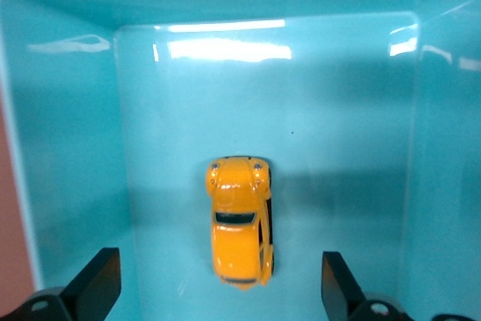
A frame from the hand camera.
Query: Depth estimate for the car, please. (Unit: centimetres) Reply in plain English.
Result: I'd estimate 23.7 cm.
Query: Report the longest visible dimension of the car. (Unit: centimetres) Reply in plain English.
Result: Somewhere around 9.9 cm.
